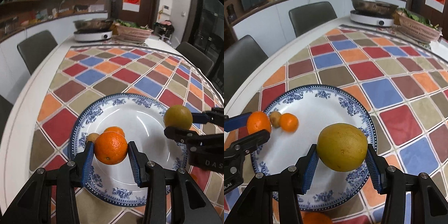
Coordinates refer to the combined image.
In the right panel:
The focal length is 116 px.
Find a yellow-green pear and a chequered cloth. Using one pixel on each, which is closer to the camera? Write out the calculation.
Yellow-green pear: at (342, 150), depth ≈ 9.1 cm
Chequered cloth: at (406, 91), depth ≈ 22.3 cm
Depths: 9.1 < 22.3
Closer to the camera: yellow-green pear
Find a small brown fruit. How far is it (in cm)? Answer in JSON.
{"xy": [275, 117], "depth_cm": 17.6}
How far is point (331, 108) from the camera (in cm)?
20.0
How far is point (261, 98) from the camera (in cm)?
23.1
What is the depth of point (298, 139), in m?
0.18
